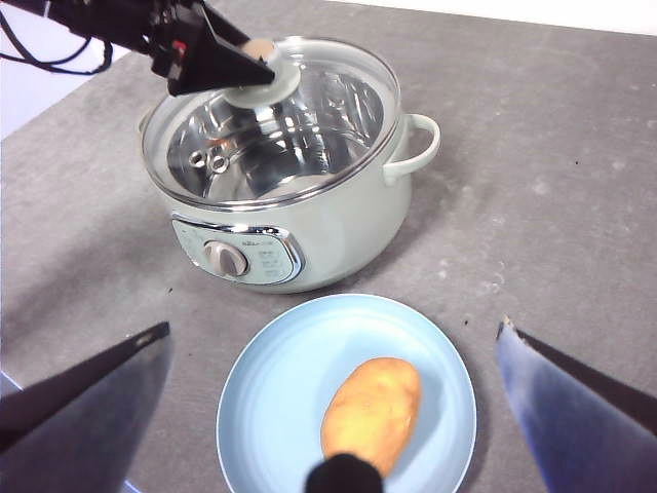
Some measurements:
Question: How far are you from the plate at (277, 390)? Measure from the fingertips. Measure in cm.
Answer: 28.3

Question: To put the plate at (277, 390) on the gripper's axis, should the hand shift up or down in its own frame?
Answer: down

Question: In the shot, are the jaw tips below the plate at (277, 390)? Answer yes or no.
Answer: no

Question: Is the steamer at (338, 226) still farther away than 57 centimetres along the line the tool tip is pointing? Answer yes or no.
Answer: no

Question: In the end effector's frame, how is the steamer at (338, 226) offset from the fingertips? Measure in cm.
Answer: 0.2 to the right, 5.2 down, 24.9 forward

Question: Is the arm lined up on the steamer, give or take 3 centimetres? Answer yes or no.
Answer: no

